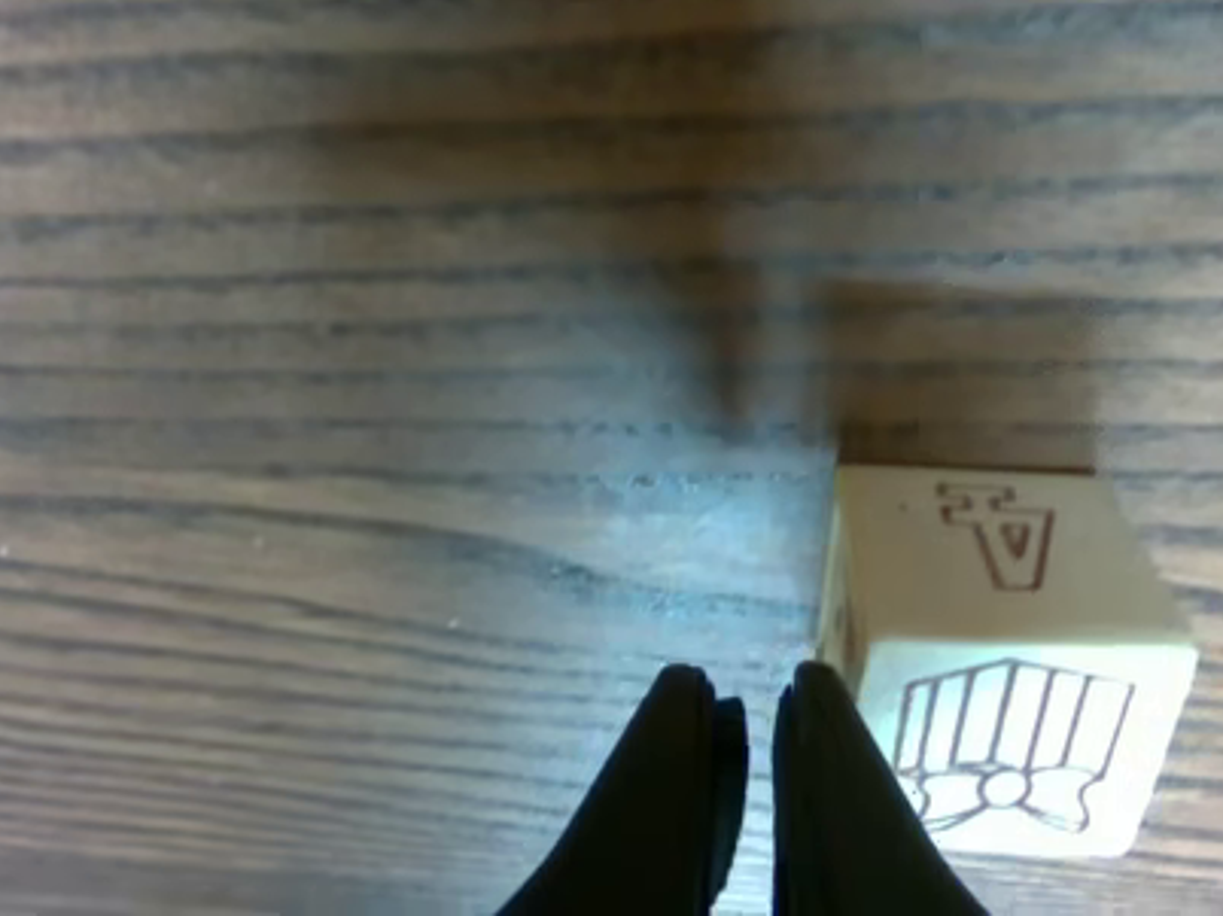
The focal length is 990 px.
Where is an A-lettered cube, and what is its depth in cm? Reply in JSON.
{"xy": [1005, 640], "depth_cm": 8.8}
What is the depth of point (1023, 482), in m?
0.11
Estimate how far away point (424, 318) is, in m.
0.11
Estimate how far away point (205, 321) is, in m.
0.11
